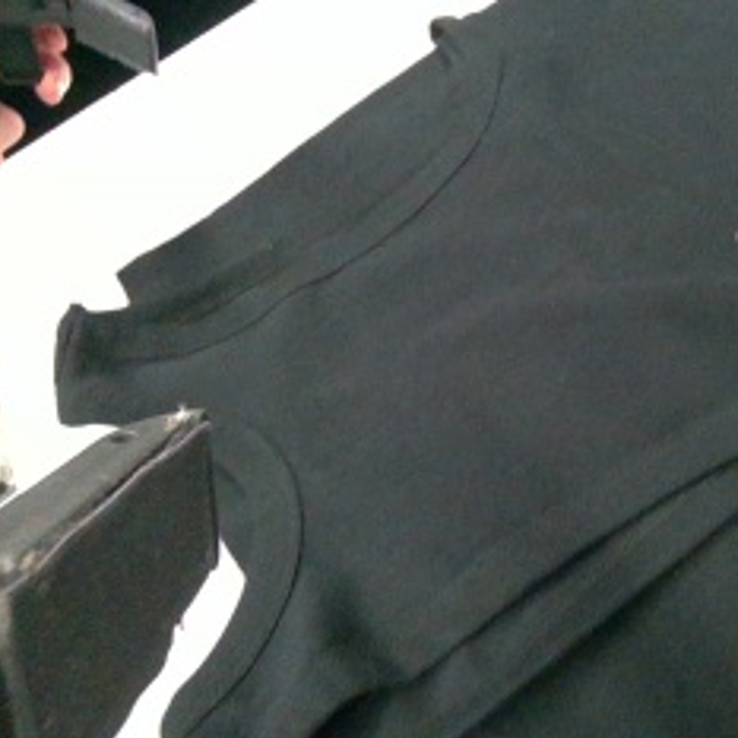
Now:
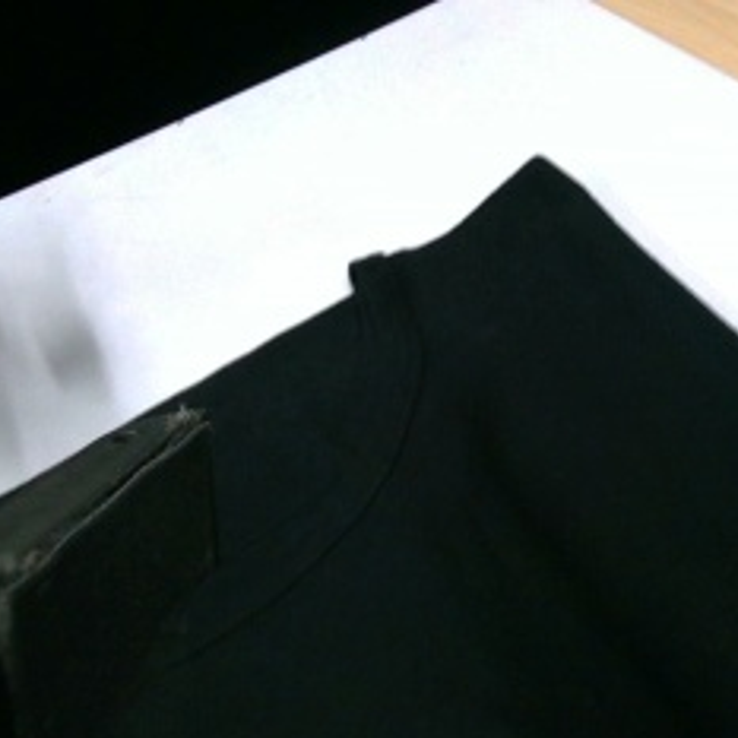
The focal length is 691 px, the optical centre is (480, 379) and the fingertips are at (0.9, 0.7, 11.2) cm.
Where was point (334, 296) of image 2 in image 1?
[422, 52]
